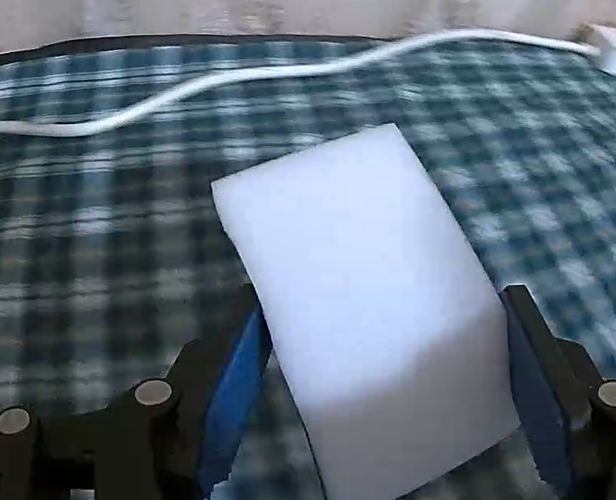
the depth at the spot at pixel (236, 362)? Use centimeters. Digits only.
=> 9.6
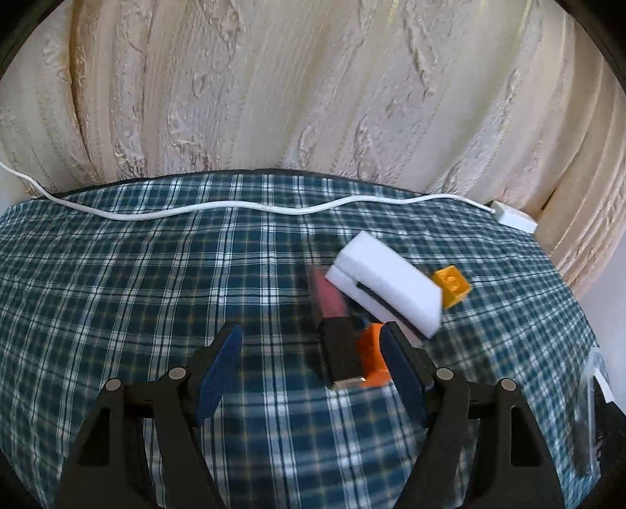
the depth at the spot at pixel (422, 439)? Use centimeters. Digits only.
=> 11.1
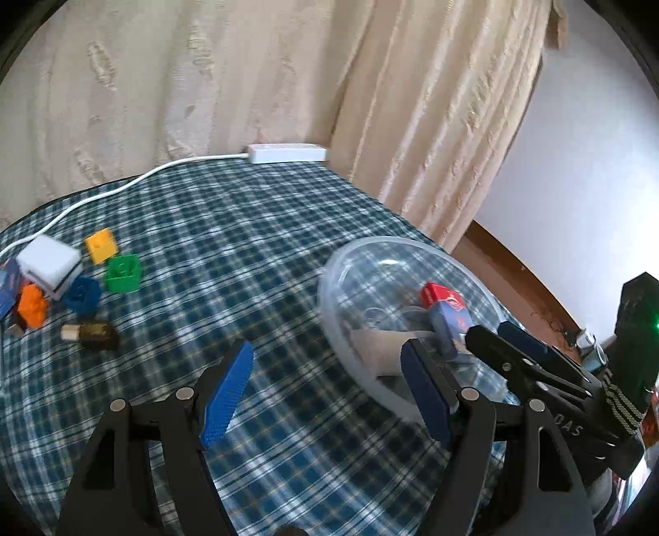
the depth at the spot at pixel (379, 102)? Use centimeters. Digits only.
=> 47.2
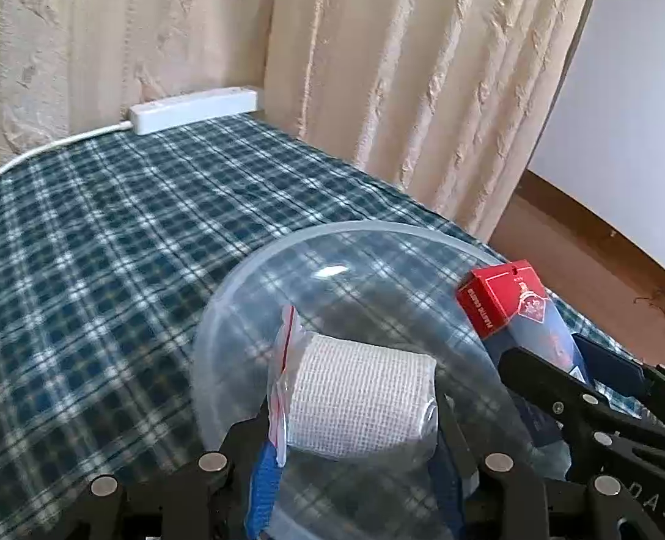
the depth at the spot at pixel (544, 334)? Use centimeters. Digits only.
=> 16.1
